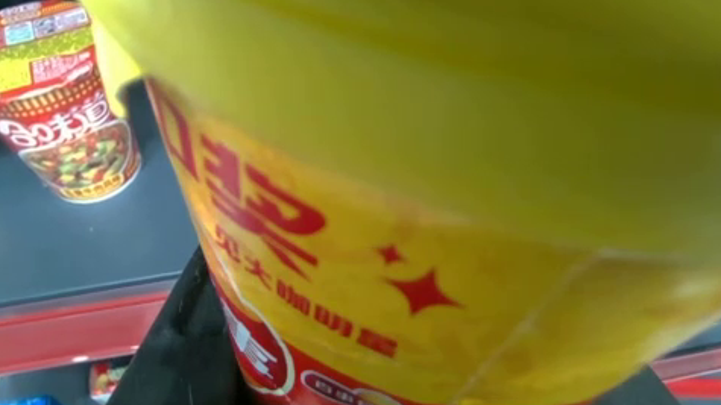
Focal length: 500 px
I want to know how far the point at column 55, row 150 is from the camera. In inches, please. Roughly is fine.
11 in
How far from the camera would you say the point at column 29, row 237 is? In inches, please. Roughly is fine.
12 in
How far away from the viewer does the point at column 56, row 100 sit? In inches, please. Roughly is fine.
10 in
